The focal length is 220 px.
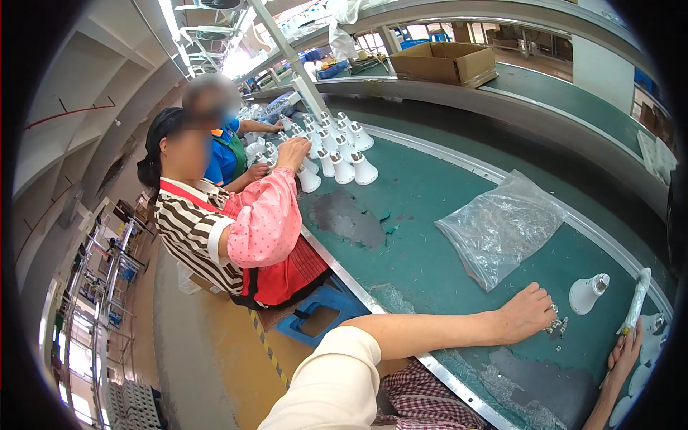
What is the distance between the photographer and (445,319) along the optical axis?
25.0 cm

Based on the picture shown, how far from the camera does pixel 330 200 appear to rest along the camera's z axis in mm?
592

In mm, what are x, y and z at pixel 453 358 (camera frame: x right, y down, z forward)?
(162, 216, 263)

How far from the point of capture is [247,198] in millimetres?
720

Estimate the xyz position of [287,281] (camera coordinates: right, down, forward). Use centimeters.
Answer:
(-20.2, 20.1, 67.5)

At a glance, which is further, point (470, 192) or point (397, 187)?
point (397, 187)

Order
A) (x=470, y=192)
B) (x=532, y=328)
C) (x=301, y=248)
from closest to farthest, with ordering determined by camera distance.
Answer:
(x=532, y=328) < (x=470, y=192) < (x=301, y=248)

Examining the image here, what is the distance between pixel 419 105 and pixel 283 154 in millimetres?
543

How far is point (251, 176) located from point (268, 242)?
0.564m

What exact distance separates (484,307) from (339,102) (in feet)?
4.123

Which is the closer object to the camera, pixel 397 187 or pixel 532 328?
pixel 532 328

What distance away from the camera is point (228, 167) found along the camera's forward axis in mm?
873

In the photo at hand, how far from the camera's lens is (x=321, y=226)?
0.542 meters

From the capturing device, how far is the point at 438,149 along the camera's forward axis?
0.531 m

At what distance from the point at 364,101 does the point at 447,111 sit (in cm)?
55.8

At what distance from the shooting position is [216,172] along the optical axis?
2.747 feet

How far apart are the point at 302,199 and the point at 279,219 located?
24.1cm

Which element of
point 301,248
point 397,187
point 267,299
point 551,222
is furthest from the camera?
point 301,248

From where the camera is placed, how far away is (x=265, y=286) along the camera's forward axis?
2.122 ft

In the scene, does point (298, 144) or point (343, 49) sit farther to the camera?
point (298, 144)

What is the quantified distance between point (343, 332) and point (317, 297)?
59.1 centimetres

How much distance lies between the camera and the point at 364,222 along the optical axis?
1.627ft

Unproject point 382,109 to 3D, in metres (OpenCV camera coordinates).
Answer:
(0.151, -0.506, 0.914)
